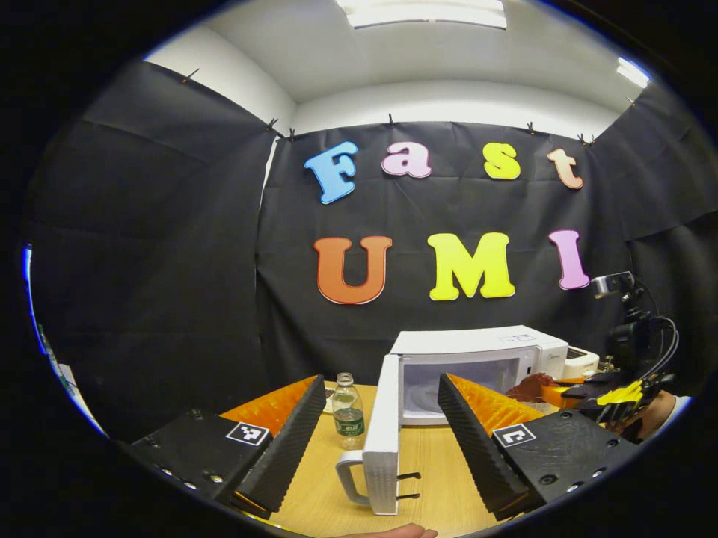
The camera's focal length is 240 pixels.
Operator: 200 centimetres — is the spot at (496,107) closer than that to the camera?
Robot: Yes.
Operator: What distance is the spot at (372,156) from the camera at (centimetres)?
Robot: Around 103.8 centimetres.
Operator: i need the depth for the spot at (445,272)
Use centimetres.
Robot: Around 88.2 centimetres.
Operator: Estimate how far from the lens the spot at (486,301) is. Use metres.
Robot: Around 0.822 metres.
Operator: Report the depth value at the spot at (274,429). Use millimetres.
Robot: Around 77 millimetres.
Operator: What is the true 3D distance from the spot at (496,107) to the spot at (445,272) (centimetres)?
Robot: Around 124.5 centimetres.
